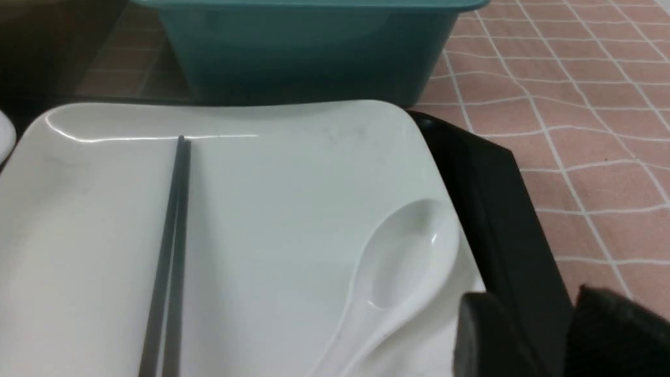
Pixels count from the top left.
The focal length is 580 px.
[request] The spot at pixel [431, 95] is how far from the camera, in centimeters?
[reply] 45.0
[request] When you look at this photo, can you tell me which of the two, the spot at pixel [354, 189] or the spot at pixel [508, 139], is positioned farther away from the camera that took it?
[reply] spot at pixel [508, 139]
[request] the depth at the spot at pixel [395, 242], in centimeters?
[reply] 30.7
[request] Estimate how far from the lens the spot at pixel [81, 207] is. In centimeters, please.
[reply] 32.6
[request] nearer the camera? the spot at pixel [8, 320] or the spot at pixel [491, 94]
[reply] spot at pixel [8, 320]
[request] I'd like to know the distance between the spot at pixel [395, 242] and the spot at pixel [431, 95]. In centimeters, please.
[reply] 18.0
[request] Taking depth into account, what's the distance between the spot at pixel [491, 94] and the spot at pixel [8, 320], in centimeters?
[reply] 35.3
